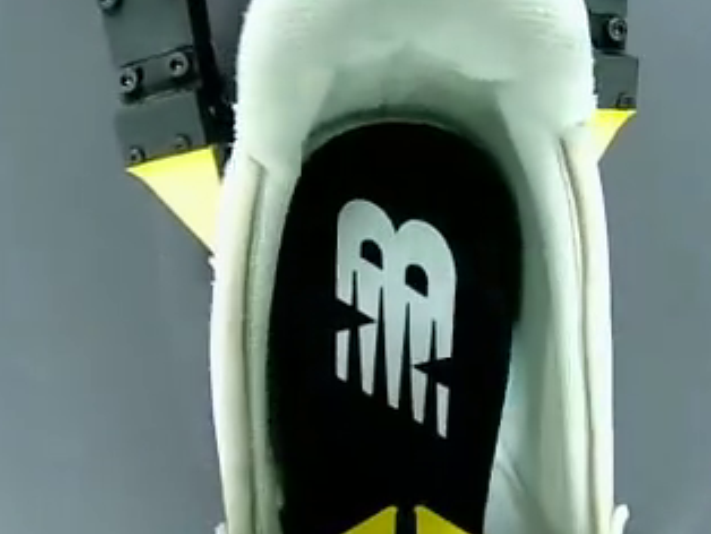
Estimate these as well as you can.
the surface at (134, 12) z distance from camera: 84 mm.
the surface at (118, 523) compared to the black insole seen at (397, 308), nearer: The black insole seen at (397, 308).
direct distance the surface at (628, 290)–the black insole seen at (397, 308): 93 mm.
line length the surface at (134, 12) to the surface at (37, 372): 155 mm.
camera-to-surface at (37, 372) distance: 168 mm.
